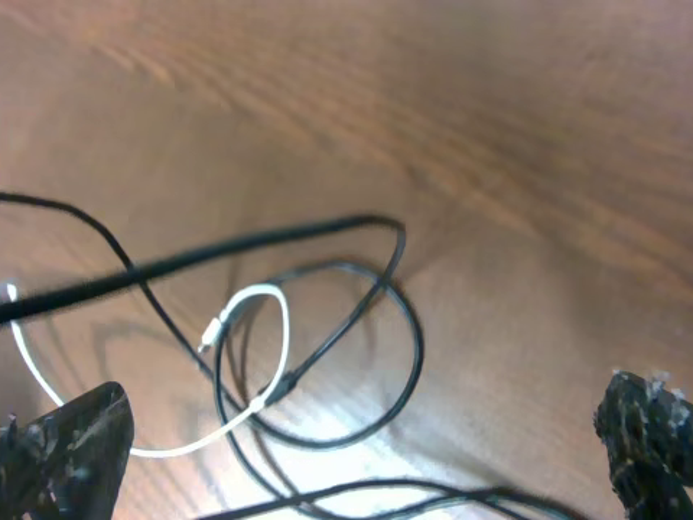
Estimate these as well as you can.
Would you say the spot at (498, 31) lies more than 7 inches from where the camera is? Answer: yes
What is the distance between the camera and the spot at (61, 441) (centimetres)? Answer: 7.4 centimetres
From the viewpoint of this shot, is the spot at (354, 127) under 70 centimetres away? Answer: yes
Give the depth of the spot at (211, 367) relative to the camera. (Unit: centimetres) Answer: 34.1 centimetres
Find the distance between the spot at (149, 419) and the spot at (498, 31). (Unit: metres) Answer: 0.379 metres
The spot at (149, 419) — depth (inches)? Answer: 13.7 inches
